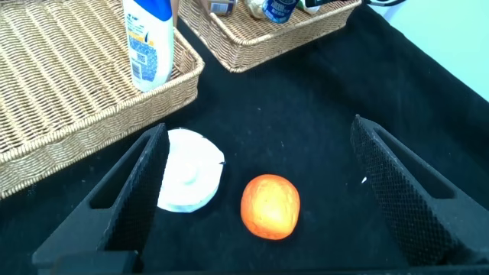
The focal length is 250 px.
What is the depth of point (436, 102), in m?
0.56
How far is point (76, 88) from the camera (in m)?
0.34
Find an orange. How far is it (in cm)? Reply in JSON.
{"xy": [270, 202], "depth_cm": 27.4}
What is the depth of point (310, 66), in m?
0.51
